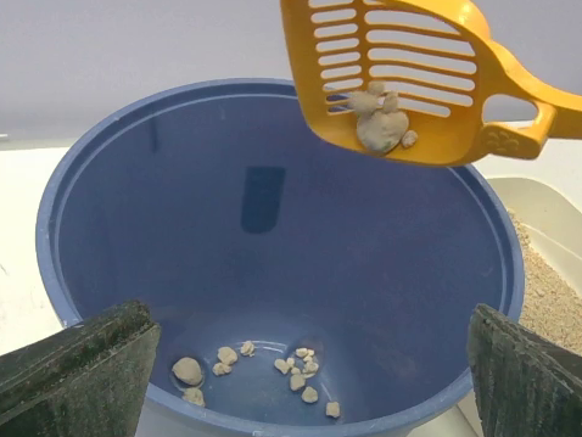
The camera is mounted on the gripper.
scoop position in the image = column 396, row 65
